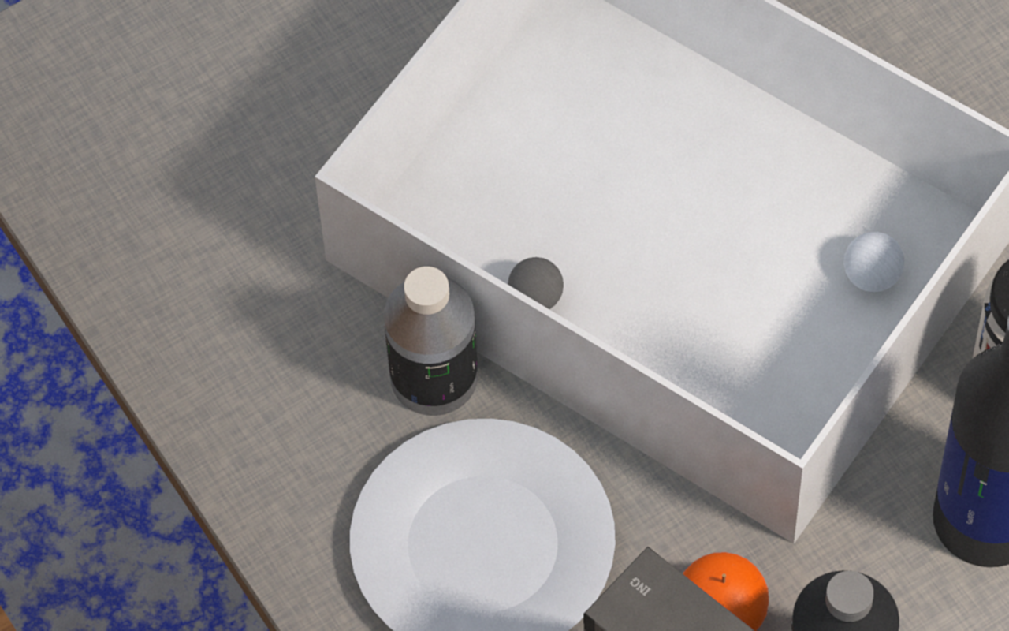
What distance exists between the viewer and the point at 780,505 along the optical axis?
2.457 metres

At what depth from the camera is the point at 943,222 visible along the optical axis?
260.7 centimetres

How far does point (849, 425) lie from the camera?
244.7 cm

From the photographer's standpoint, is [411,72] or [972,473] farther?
[411,72]

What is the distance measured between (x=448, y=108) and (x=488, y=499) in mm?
315

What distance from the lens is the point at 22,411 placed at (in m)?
3.416

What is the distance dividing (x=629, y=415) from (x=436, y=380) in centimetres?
13.6

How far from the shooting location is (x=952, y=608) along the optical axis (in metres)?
2.468

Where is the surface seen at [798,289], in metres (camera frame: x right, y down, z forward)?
(0.211, -0.019, 2.584)

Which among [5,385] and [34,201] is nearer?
[34,201]

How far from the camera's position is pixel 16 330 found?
345.7 cm

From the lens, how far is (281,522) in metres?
2.509

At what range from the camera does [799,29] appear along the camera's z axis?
2563 millimetres

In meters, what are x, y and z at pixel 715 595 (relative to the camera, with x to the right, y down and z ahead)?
(0.141, 0.188, 2.414)

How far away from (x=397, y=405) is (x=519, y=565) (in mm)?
153

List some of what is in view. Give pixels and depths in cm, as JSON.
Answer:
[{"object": "bottle", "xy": [431, 343], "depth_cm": 246.0}, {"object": "ball", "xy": [873, 262], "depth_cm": 254.8}]

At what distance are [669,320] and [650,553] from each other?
31.0cm

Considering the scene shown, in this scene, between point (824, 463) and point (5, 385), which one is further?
point (5, 385)
